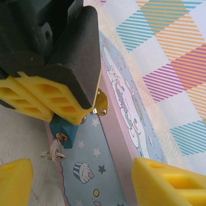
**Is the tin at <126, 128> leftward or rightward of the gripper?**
right

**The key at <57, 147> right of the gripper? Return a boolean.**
False

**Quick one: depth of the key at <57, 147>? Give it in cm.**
11

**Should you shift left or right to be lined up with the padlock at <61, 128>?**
left

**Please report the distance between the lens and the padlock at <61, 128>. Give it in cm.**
10

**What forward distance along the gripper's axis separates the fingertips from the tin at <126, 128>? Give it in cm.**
4

